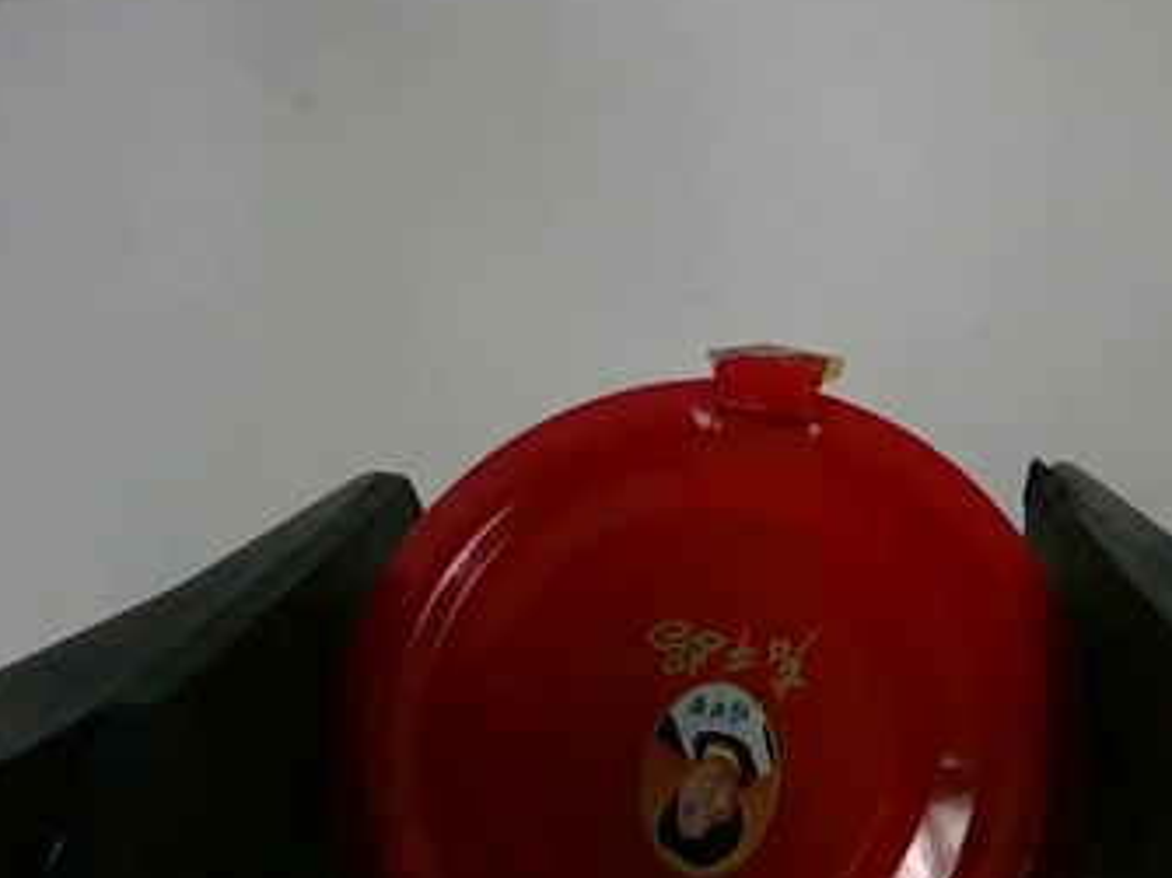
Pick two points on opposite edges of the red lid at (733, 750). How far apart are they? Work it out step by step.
Physical size ≈ 6.2 cm
Endpoints: (341, 750), (1079, 750)
Size in the image = 1079 − 341 = 738 px
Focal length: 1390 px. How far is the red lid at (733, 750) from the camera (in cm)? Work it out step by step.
Distance = focal length × physical size / size in the image = 1390 × 6.2 / 738 = 11.7 cm
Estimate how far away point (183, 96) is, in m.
0.42
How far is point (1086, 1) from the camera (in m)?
0.40
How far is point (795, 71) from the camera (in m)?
0.40
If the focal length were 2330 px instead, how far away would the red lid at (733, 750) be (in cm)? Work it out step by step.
Distance = focal length × physical size / size in the image = 2330 × 6.2 / 738 = 19.6 cm
